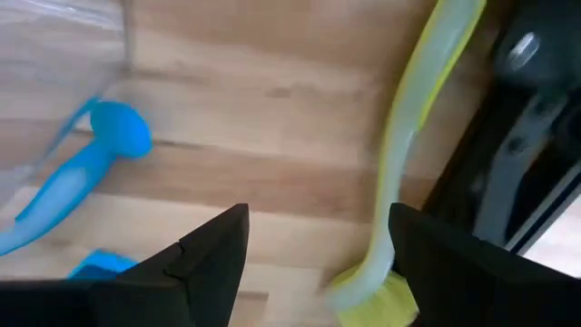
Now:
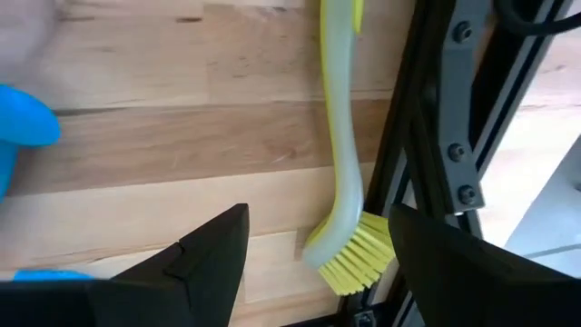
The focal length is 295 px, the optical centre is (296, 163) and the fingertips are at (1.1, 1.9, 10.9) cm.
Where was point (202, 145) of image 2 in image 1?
[261, 186]
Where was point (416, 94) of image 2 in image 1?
[462, 184]
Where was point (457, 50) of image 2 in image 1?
[509, 162]
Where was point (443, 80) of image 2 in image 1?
[491, 180]
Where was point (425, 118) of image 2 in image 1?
[466, 209]
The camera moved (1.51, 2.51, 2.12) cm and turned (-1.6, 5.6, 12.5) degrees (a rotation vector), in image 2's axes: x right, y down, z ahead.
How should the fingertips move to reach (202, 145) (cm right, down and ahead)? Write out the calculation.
Match in image 1: (261, 186)
Lens distortion: small
With the camera's turn undone = (261, 186) rotated by (1.6, -5.6, -12.5) degrees = (237, 188)
Parallax in y = 188 - 145 = 43 px
Pixels from centre = 188 - 163 = 25 px
Depth = (focal length * move down - pixels from centre * move ahead) / parallax = (295 * 2.51 - 25 * 2.12) / 43 = (740.45 - 53) / 43 = 687.45 / 43 = 16.0 cm
Right of the camera = (x - centre x) * depth / focal length = (202 - 296) * 16.0 / 295 = -5.1 cm
Down from the camera = (y - centre y) * depth / focal length = (145 - 163) * 16.0 / 295 = -1.0 cm
From the fingertips = (right, down, depth) - fingertips = (-5.1, -1.0, 16.0) - (1.1, 1.9, 10.9) = (-6.2, -2.9, 5.1) cm
Would the fingertips close on that exact spot? no
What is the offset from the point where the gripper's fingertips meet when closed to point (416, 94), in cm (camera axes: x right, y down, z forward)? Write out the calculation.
Match in image 1: (462, 184)
Lens distortion: small
With the camera's turn undone = (462, 184) rotated by (1.6, -5.6, -12.5) degrees = (426, 143)
Parallax in y = 143 - 94 = 49 px
Pixels from centre = 143 - 163 = -20 px
Depth = (focal length * move down - pixels from centre * move ahead) / parallax = (295 * 2.51 - (-20) * 2.12) / 49 = (740.45 - (-42.4)) / 49 = 782.85 / 49 = 16.0 cm
Right of the camera = (x - centre x) * depth / focal length = (416 - 296) * 16.0 / 295 = 6.5 cm
Down from the camera = (y - centre y) * depth / focal length = (94 - 163) * 16.0 / 295 = -3.7 cm
From the fingertips = (right, down, depth) - fingertips = (6.5, -3.7, 16.0) - (1.1, 1.9, 10.9) = (5.4, -5.6, 5.1) cm
Would the fingertips close on that exact spot? no
